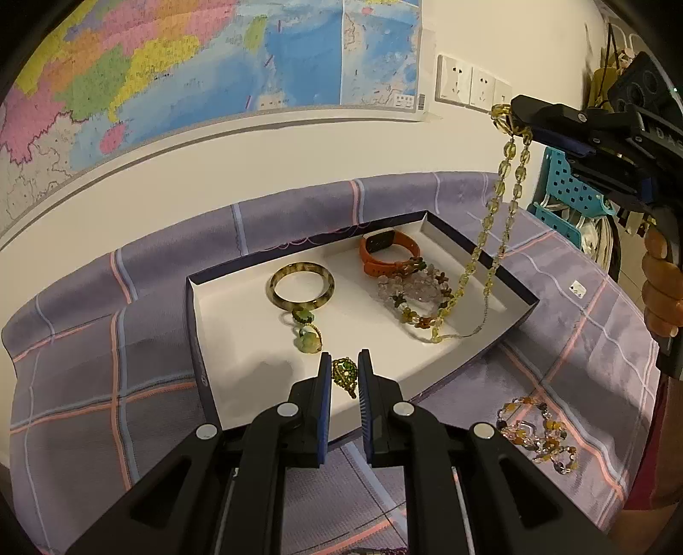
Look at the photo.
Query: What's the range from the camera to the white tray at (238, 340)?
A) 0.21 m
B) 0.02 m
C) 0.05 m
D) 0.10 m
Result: A) 0.21 m
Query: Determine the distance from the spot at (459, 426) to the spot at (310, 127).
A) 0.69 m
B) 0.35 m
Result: B) 0.35 m
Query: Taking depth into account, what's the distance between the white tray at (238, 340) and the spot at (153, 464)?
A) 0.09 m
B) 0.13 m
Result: B) 0.13 m
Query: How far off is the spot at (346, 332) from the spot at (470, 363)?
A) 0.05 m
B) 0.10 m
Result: B) 0.10 m
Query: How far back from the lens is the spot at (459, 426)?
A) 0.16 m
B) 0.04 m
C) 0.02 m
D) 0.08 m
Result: A) 0.16 m
